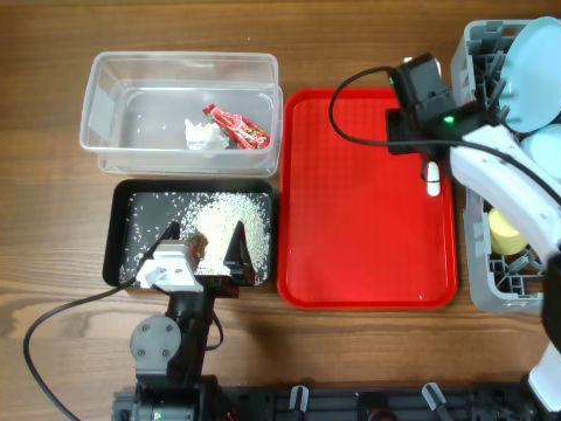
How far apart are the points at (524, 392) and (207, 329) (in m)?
0.431
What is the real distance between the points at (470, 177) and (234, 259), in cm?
31.7
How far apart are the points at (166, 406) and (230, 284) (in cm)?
17.0
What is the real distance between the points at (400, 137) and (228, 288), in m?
0.322
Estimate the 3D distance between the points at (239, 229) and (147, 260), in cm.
12.4
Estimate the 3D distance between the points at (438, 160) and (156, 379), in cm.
40.5
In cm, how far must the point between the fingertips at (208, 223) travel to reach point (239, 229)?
5.5
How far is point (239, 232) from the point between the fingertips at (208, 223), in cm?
5.8
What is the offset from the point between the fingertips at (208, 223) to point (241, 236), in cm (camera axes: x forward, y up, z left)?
-2.3, -1.7, -5.1
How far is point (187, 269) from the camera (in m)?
0.695
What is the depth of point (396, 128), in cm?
77.7
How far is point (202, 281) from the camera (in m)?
0.683
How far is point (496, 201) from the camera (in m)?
0.556
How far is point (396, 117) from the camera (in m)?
0.773
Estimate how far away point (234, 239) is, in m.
0.717
